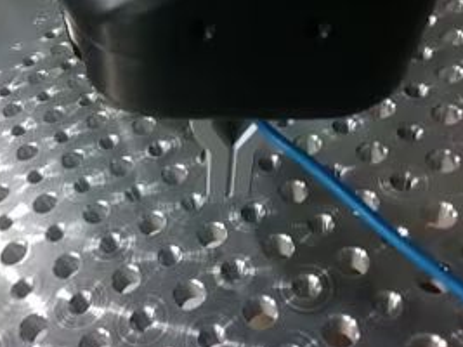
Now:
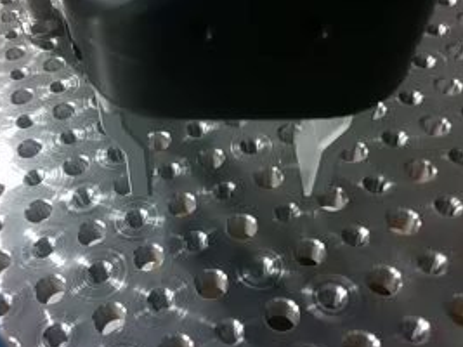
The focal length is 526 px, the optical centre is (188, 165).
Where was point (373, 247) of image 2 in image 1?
out of view
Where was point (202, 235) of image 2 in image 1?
[389, 294]
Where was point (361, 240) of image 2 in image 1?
out of view
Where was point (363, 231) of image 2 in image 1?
out of view
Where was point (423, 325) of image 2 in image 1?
out of view
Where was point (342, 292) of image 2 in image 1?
out of view
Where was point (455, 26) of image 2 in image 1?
out of view
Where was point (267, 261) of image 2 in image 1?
out of view
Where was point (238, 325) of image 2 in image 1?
out of view
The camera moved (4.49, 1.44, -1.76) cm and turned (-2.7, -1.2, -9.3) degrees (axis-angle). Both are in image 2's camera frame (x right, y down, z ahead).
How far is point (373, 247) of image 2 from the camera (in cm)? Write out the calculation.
In image 1: out of view, so can't triangulate
Depth by eye ~ 14.5 cm
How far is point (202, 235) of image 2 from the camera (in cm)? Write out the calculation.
In image 1: (389, 294)
Lens distortion: small
With the camera's turn undone = (389, 294) rotated by (2.7, 1.2, 9.3) degrees = (378, 300)
Disparity in x = 378 - 202 = 176 px
Pixels from centre = 378 - 188 = 190 px
Depth = (focal length * move right - pixels from centre * move ahead) / disparity = (526 * 4.49 - 190 * (-1.76)) / 176 = (2361.74 - (-334.4)) / 176 = 2696.14 / 176 = 15.3 cm
